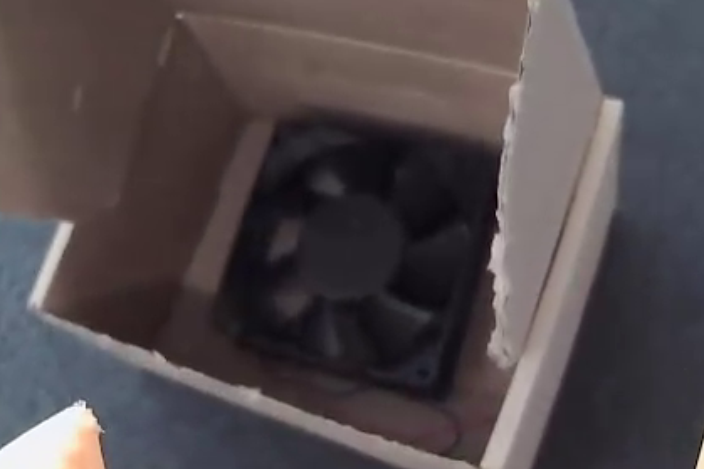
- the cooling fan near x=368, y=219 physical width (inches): 4
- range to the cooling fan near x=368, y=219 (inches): 14
